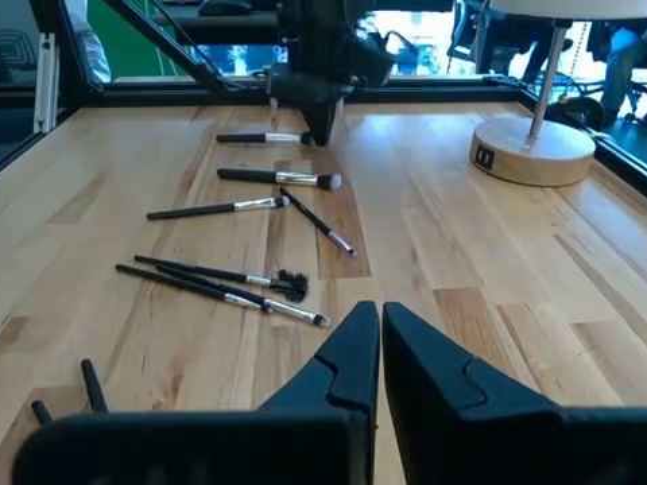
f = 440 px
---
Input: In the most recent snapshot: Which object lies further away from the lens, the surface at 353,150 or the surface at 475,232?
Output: The surface at 353,150 lies farther out.
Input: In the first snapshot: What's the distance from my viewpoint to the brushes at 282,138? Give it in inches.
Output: Somewhere near 23.2 inches.
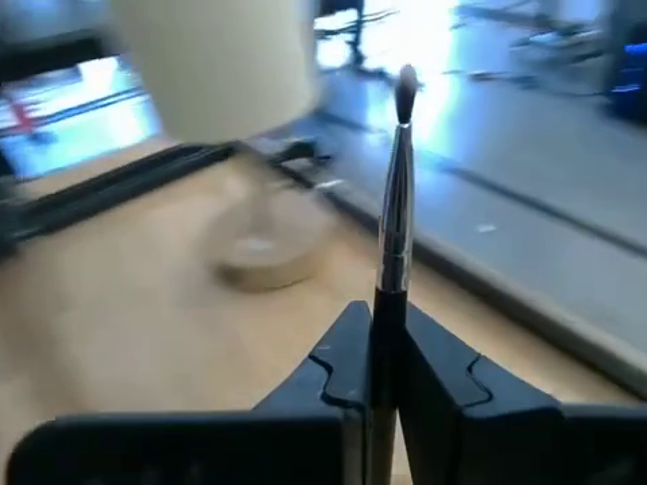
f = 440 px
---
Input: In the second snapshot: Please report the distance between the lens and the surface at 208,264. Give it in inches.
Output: 19.6 inches, roughly.
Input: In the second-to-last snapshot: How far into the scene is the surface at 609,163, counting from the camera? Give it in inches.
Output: It's about 20.5 inches away.
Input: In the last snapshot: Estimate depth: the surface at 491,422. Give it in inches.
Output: About 2.1 inches from the camera.
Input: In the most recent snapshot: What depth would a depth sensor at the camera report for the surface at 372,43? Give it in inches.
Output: 141.6 inches or so.
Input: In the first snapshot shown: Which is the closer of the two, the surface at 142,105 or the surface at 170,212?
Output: Pretty sure it's the surface at 170,212.
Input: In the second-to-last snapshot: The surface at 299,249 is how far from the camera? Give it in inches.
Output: I'd say 15.3 inches.
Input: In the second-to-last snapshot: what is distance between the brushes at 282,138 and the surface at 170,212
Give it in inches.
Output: I get 8.4 inches.
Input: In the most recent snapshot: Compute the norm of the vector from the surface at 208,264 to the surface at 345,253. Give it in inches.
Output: Roughly 6.1 inches.
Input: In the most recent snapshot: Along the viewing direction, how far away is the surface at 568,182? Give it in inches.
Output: Roughly 78.8 inches from the viewpoint.
